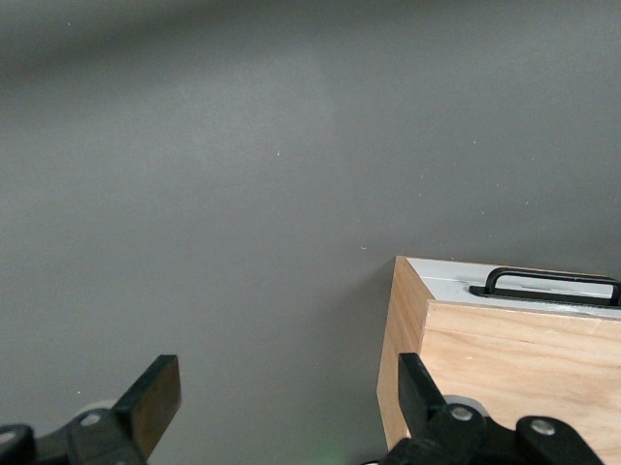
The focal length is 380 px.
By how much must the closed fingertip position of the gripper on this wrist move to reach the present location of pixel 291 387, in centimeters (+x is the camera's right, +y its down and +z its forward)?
(-2.9, 20.9, 51.1)

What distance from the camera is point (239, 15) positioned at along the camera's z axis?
555 mm

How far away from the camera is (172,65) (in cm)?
57.3

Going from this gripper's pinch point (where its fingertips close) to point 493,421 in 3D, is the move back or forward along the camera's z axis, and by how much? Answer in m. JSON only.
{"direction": "back", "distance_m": 0.054}

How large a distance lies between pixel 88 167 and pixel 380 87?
48.5 cm

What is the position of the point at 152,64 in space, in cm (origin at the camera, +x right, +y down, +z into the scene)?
(-24.7, -26.6, 57.4)

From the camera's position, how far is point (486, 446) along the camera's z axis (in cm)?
9.9

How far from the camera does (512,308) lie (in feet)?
1.371

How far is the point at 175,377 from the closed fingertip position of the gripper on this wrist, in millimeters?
48

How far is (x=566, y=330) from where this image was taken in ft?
1.355

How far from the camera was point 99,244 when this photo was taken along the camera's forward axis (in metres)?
0.637

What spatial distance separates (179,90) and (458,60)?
42.6 centimetres

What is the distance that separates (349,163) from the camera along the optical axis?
0.591 meters

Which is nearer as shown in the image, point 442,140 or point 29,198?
point 442,140

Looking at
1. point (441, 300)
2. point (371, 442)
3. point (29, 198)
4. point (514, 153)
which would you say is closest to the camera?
point (441, 300)

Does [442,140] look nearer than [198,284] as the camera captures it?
Yes

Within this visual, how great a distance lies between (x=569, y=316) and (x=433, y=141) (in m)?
0.304

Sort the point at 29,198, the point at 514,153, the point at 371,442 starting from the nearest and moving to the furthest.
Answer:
the point at 514,153, the point at 29,198, the point at 371,442

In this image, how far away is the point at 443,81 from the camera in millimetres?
561

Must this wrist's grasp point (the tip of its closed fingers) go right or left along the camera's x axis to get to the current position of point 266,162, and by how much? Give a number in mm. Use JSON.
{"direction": "left", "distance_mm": 64}

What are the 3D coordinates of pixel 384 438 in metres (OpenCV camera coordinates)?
(0.131, 0.372, 0.688)

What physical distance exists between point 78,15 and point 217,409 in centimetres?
69.3

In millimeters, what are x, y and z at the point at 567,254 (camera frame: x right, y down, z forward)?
(411, 29, 605)

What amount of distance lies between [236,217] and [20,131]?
0.375 meters

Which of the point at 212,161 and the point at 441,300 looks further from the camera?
the point at 212,161

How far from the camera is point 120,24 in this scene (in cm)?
56.5

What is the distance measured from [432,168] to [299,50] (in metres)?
0.270
